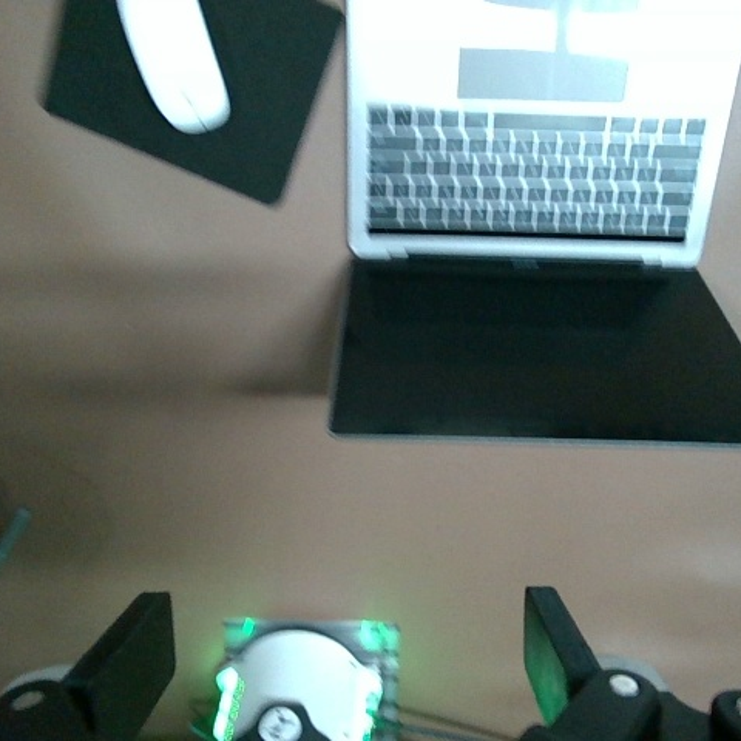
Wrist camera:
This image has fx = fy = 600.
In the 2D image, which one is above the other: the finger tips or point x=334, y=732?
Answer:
the finger tips
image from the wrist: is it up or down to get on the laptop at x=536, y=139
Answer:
up
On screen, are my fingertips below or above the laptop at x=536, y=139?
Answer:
below
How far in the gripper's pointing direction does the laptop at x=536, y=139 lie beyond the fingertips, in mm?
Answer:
338
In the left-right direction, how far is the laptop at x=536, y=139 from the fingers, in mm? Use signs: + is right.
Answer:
129
